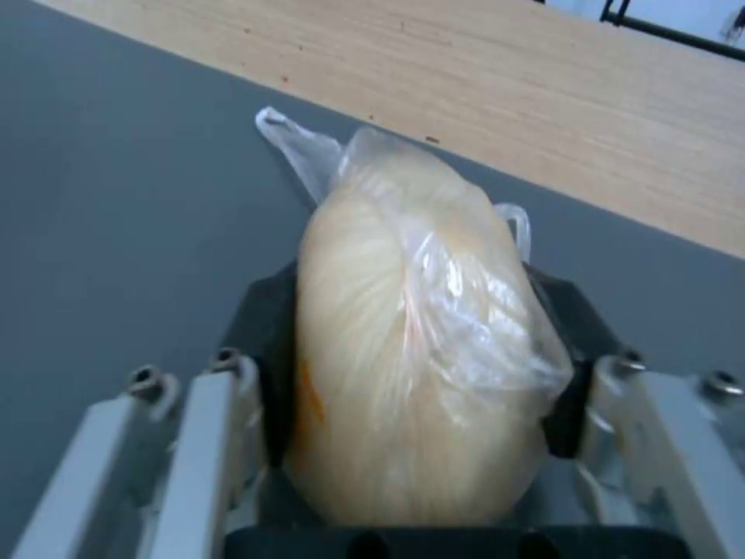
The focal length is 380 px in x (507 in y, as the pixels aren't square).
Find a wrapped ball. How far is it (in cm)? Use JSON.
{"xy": [419, 341], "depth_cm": 8.2}
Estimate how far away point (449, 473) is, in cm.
7.9
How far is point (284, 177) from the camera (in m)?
0.159
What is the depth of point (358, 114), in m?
0.195
